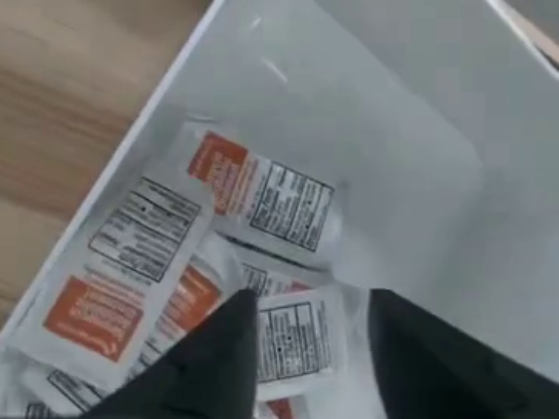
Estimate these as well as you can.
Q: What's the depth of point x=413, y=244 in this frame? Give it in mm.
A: 185mm
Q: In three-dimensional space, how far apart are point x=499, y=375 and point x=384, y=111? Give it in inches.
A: 5.1in
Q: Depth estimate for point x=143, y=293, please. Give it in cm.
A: 14.3cm
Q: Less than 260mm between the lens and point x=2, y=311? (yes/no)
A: Yes
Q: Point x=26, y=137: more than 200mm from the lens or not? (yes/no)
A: No
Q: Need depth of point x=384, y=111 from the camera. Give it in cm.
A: 18.1cm
